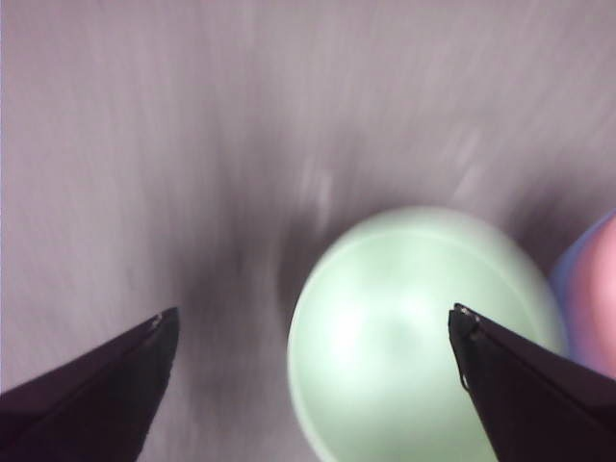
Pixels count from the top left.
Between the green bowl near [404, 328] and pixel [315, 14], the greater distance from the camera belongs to pixel [315, 14].
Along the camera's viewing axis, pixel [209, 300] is 30.7 cm out.
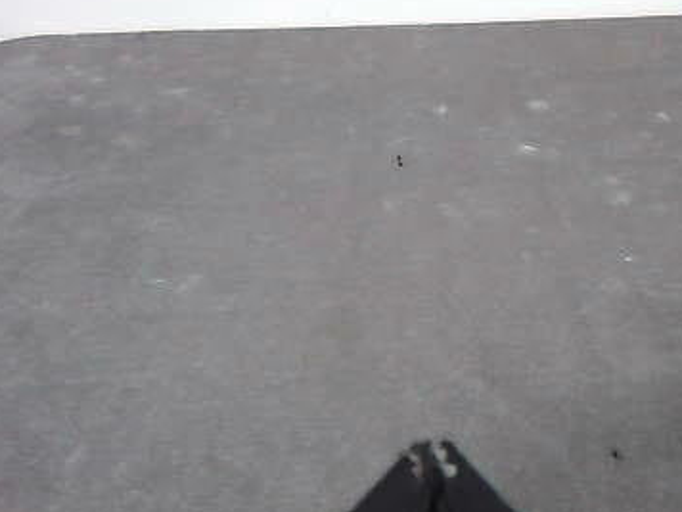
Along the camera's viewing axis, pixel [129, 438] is 32.5 cm out.
